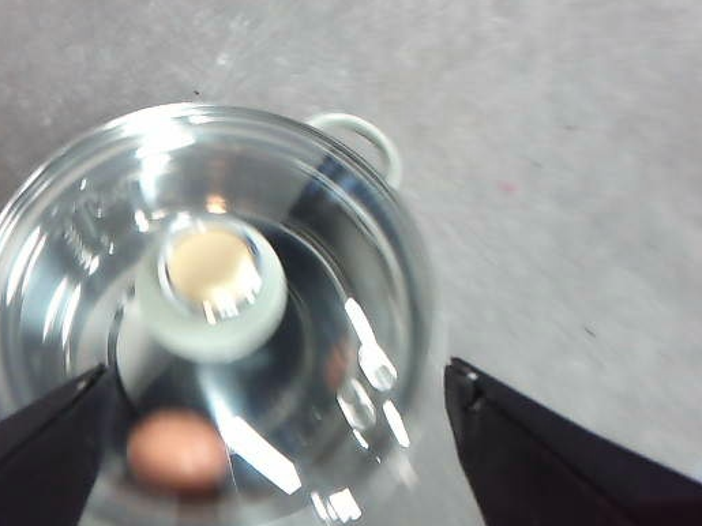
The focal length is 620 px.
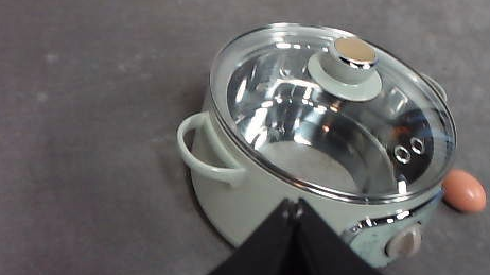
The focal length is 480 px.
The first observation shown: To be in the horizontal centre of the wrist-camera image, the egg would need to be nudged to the right.
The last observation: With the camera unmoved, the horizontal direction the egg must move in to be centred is left.
